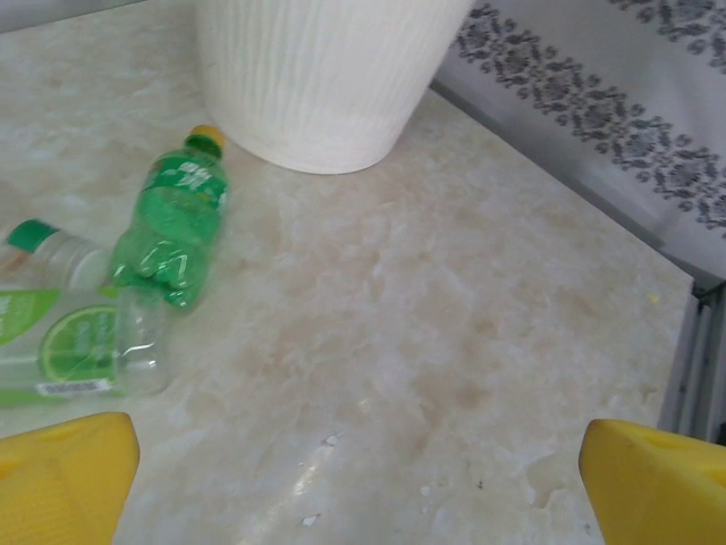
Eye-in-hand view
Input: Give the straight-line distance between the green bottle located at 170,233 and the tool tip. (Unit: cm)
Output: about 24.3 centimeters
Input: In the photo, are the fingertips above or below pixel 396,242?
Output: below
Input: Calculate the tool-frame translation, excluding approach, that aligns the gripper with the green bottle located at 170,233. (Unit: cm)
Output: left 12.5 centimeters and down 3.2 centimeters
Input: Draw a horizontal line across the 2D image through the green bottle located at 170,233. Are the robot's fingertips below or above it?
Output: below
